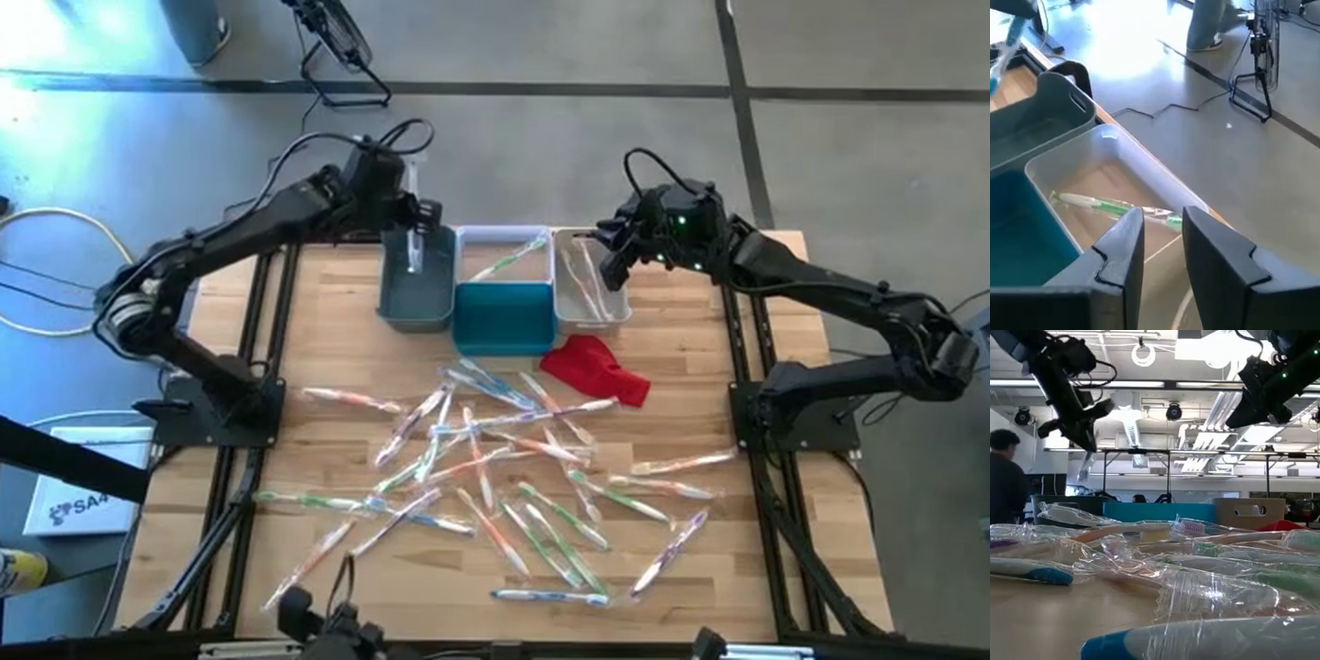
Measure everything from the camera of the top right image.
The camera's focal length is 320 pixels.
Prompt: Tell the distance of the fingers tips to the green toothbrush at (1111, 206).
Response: 10.6 in

